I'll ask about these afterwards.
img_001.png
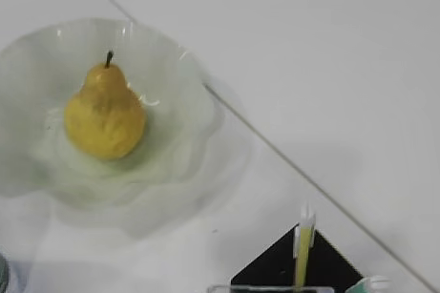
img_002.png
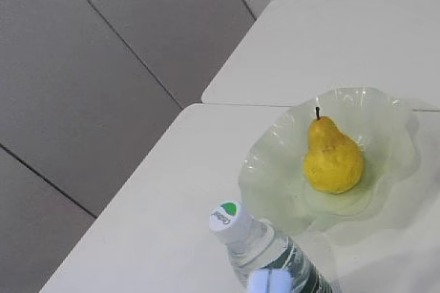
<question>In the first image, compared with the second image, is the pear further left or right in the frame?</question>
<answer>left</answer>
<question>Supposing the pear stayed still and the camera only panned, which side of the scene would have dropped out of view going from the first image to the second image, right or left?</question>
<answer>right</answer>
